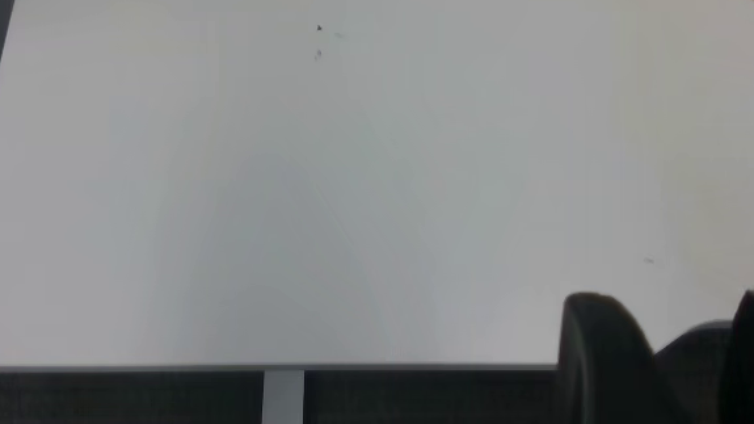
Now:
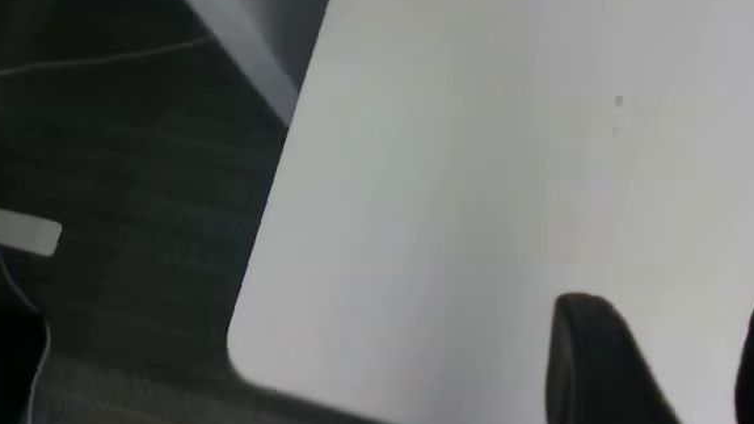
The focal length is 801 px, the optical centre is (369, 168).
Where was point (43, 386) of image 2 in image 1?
out of view
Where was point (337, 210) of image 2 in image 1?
[53, 172]
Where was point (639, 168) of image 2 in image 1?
[348, 81]
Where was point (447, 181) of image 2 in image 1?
[169, 124]
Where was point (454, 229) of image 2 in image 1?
[182, 166]
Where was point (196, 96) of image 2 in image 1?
out of view
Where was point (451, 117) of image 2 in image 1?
[164, 65]
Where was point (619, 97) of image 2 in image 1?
[320, 25]
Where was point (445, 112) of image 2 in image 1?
[157, 62]
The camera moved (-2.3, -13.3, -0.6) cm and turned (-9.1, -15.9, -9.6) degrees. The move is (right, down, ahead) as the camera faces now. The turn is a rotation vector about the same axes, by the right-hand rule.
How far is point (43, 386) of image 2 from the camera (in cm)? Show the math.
In image 1: out of view, so can't triangulate
Estimated depth ≈ 148.2 cm
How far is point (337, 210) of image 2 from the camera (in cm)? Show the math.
In image 1: (53, 172)
Lens distortion: small
Corrected for the turn = (53, 172) rotated by (9.1, 15.9, 9.6) degrees = (300, 15)
Shift in y = 15 - 210 = -195 px
Pixels from centre = 15 - 168 = -153 px
Depth = (focal length * move down - pixels from centre * move ahead) / shift = (801 * (-13.3) - (-153) * (-0.6)) / (-195) = (-10653.3 - 91.8) / (-195) = -10745.1 / (-195) = 55.1 cm
